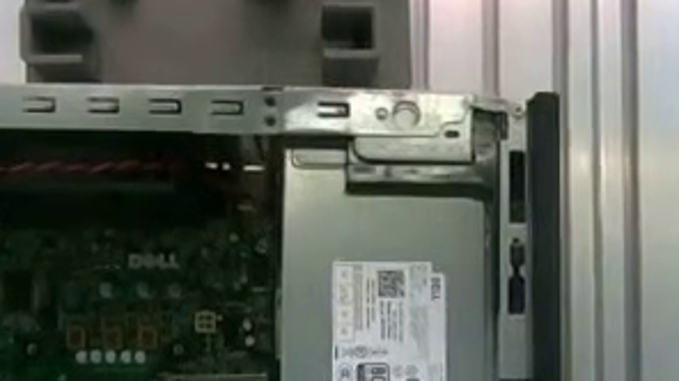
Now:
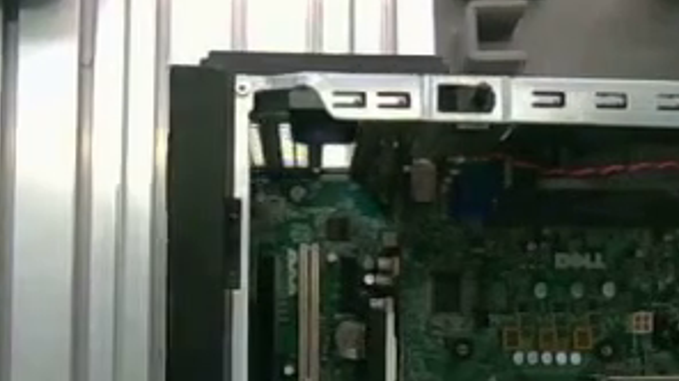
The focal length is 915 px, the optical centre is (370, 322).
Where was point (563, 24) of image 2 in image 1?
[153, 26]
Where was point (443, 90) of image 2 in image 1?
out of view
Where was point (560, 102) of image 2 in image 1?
out of view
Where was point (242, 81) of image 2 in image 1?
out of view
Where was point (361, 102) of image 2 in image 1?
out of view
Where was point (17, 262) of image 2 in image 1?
out of view
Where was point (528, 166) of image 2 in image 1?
out of view
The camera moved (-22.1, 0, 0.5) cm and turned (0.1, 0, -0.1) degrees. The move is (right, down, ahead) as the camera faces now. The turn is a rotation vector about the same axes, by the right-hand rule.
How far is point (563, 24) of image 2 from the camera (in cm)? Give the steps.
Same point in image 1: (153, 26)
Lens distortion: small
Corrected for the turn = (153, 26) rotated by (-0.1, 0, 0.1) degrees = (154, 27)
Parallax in x = 154 − 563 = -409 px
Pixels from centre = 154 − 370 = -216 px
Depth = (focal length × move right − pixels from centre × move ahead) / parallax = (915 × (-22.1) − (-216) × 0.5) / (-409) = (-20221.5 − (-108)) / (-409) = -20113.5 / (-409) = 49.2 cm
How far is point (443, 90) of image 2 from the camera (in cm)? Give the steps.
Same point in image 1: out of view, so can't triangulate
Depth by eye ≈ 31.0 cm
